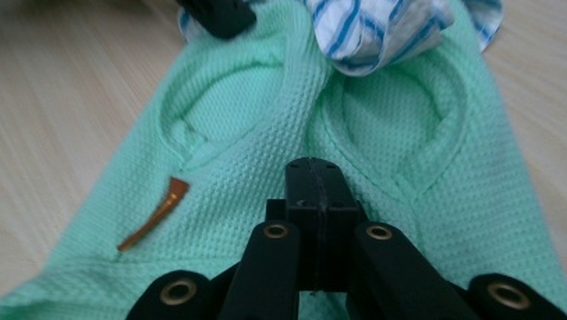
Quick one: pixel [482, 266] or pixel [84, 123], which is farther out from the camera? Answer: pixel [84, 123]
Tell me which of pixel [238, 135] and pixel [199, 78] sits nearer to the lens. Answer: pixel [238, 135]
Report the point-to-point distance between pixel [238, 135] and pixel [84, 123]. Use centimetres. Answer: roughly 9.2 cm
I want to know how far pixel [347, 93] is from the camera. Use centimetres. Answer: roughly 13.6 cm
the camera and pixel [421, 95] more than 7 cm apart? (yes/no) Answer: yes
How far does the camera sit from pixel [500, 27], in centimetres? Answer: roughly 14.7 cm
Quick check: how far is pixel [482, 266] from pixel [500, 27], in centimetres? Answer: roughly 12.6 cm
